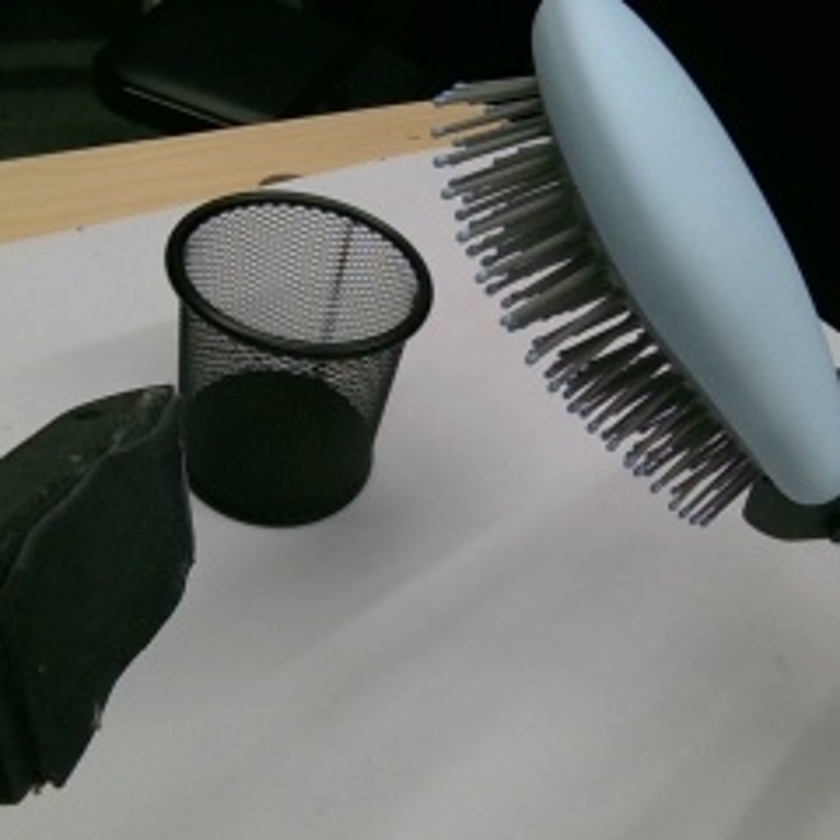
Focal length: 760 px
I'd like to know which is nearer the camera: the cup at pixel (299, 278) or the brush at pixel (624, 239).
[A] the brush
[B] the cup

A

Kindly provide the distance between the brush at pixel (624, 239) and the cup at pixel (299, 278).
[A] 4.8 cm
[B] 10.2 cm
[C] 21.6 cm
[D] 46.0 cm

C

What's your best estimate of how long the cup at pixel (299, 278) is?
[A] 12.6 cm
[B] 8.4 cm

A

